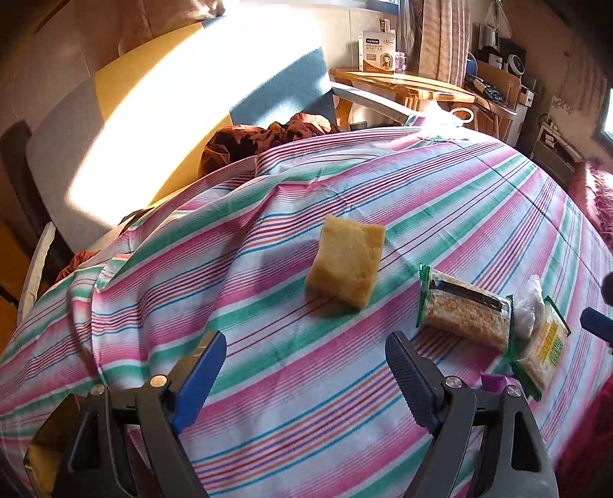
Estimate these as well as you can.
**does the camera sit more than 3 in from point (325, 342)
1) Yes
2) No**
1) Yes

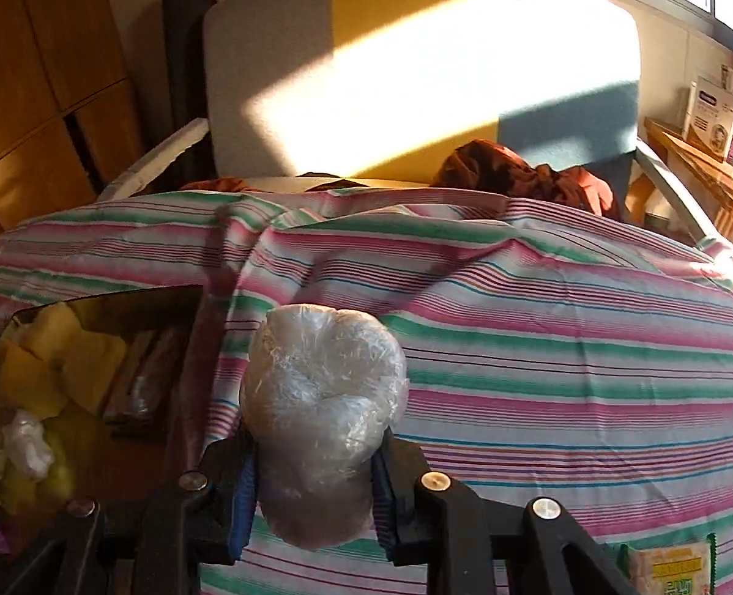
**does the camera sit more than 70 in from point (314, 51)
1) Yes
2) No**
2) No

